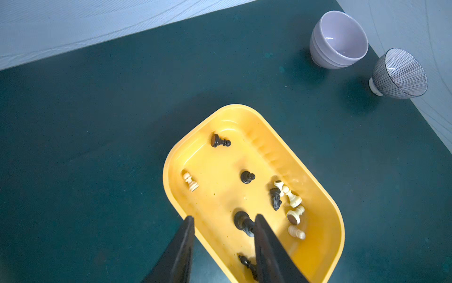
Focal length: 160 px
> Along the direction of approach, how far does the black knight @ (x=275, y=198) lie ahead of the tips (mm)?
127 mm
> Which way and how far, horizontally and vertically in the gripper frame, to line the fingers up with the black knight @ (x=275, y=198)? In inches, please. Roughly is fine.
right: 3 in; down: 4 in
